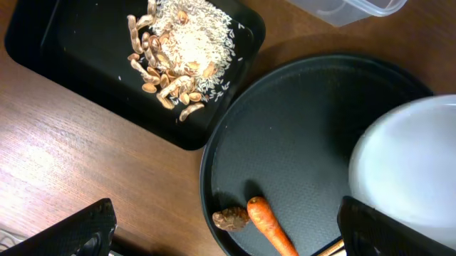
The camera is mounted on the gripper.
> If this photo were rotated a quarter turn clockwise, which part would the shallow black rectangular tray at (57, 50) end up in, top or bottom?
top
> Swiping the orange carrot at (268, 225) away from the gripper: left or right, from the camera's view?
right
> Would the shallow black rectangular tray at (57, 50) mostly fit inside a crop of the image's left half?
yes
